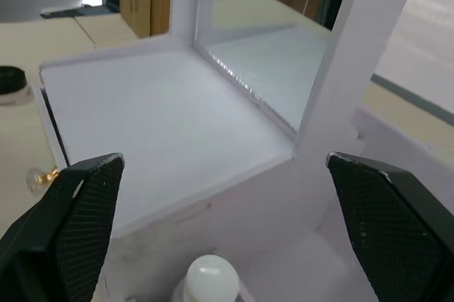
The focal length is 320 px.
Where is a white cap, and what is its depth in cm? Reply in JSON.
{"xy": [211, 281], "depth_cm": 13.0}
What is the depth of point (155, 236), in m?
0.15
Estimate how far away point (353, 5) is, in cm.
12.0
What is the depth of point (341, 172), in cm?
9.6
